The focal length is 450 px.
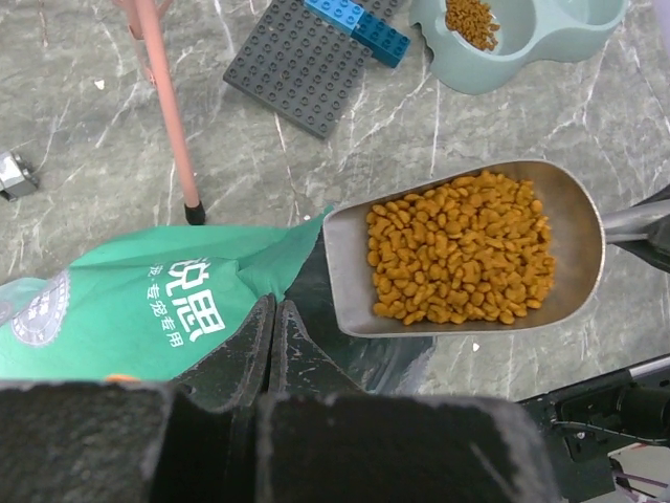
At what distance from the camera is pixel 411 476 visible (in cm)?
3.1

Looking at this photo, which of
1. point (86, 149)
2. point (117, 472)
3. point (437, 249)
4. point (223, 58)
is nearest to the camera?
point (117, 472)

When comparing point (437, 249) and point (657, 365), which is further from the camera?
point (657, 365)

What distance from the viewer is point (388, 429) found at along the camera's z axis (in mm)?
33

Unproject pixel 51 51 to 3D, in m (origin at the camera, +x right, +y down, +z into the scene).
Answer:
(-0.294, -0.207, 0.444)

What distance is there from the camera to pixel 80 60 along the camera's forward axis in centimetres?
45.1

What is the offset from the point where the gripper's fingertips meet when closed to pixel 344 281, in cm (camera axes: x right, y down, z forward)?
(2.2, -0.5, 5.6)

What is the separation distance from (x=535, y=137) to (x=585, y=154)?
0.256ft

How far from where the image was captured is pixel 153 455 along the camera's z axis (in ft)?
0.10

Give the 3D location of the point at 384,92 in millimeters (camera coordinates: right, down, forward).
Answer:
(59, -191, 550)

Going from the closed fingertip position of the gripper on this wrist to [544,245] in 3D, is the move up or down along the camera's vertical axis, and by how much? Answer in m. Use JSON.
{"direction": "up", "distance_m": 0.021}

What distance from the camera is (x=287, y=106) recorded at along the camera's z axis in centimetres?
48.7

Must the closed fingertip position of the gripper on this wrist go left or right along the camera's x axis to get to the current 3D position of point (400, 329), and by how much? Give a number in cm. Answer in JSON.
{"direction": "right", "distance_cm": 4.7}

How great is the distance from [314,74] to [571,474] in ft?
1.77

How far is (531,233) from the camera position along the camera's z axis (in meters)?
0.23

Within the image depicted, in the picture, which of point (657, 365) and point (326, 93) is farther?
point (657, 365)

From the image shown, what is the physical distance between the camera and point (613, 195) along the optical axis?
0.63m

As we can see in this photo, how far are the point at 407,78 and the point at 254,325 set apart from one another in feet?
1.70

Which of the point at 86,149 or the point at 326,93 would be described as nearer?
the point at 86,149

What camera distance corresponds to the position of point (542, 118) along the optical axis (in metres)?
0.61

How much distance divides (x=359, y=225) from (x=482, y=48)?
0.48 metres

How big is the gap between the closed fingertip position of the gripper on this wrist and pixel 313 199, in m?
0.36

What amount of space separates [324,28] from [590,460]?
589mm

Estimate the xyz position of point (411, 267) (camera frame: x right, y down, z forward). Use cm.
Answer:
(3.4, 0.7, 20.7)

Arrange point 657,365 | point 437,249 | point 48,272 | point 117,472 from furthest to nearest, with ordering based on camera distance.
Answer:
point 657,365, point 48,272, point 437,249, point 117,472

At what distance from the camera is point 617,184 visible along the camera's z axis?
0.63m

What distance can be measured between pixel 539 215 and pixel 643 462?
0.52m
